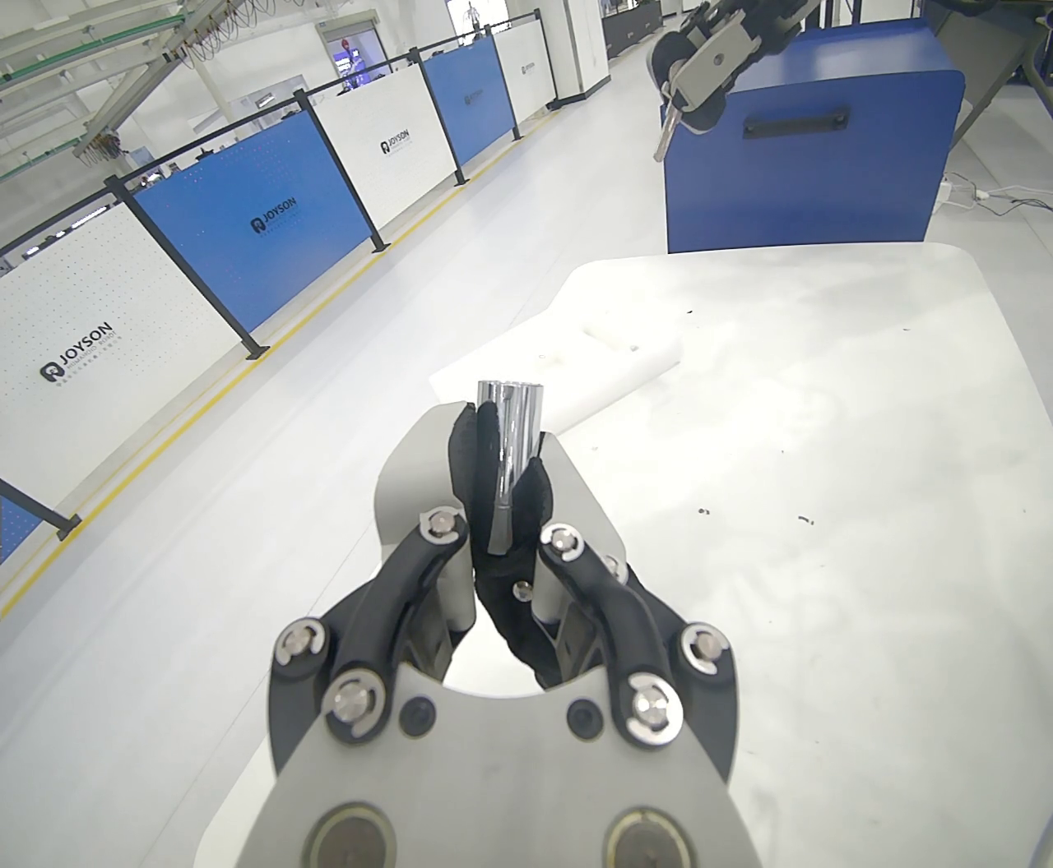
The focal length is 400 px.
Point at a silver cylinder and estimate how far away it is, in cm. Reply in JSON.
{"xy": [517, 402], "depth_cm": 10.9}
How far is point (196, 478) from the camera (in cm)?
188.8
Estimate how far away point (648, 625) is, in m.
0.07
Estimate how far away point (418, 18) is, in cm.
441.8
